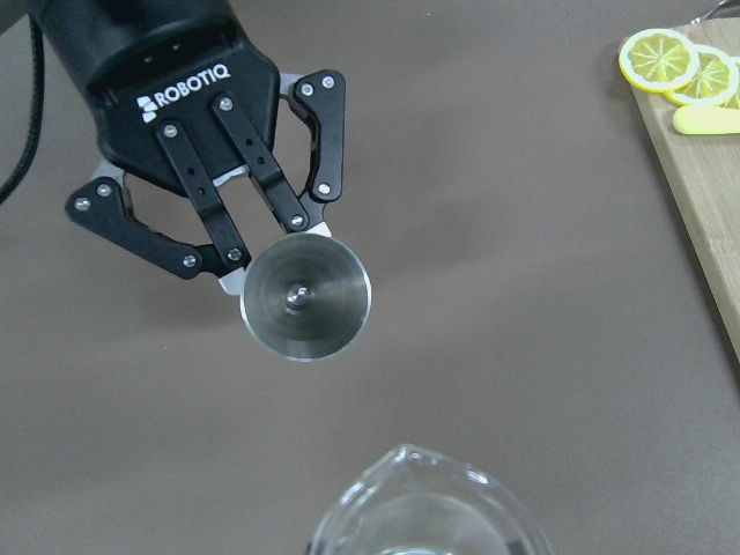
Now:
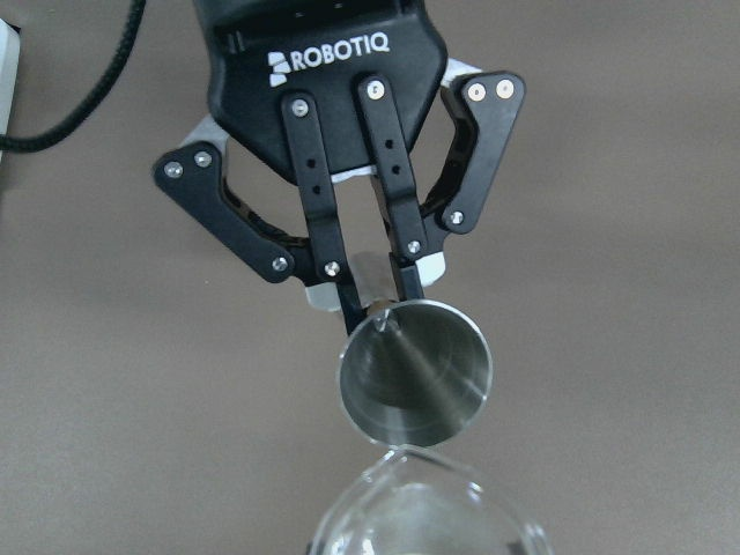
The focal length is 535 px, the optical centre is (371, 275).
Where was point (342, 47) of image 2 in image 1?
[193, 82]
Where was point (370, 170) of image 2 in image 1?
[243, 169]
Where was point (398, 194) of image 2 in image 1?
[269, 180]
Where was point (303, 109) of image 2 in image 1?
[173, 131]
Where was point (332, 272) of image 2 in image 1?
[235, 257]
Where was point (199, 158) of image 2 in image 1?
[101, 190]
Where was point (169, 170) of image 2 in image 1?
[78, 204]
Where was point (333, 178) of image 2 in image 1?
[215, 182]
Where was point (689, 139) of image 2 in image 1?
[533, 115]
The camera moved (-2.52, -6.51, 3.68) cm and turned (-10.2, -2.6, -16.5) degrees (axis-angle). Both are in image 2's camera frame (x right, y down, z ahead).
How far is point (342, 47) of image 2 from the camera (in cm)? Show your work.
In image 1: (193, 82)
Lens distortion: small
With the camera's turn undone = (193, 82) rotated by (10.2, 2.6, 16.5) degrees = (285, -74)
Shift in y = -74 - 47 = -121 px
Pixels from centre = -74 - 275 = -349 px
Depth = (focal length × move down - pixels from centre × move ahead) / shift = (535 × (-6.51) - (-349) × 3.68) / (-121) = (-3482.85 - (-1284.32)) / (-121) = -2198.53 / (-121) = 18.2 cm
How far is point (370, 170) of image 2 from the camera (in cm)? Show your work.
In image 1: (243, 169)
Lens distortion: small
With the camera's turn undone = (243, 169) rotated by (10.2, 2.6, 16.5) degrees = (312, 37)
Shift in y = 37 - 170 = -133 px
Pixels from centre = 37 - 275 = -238 px
Depth = (focal length × move down - pixels from centre × move ahead) / shift = (535 × (-6.51) - (-238) × 3.68) / (-133) = (-3482.85 - (-875.84)) / (-133) = -2607.01 / (-133) = 19.6 cm
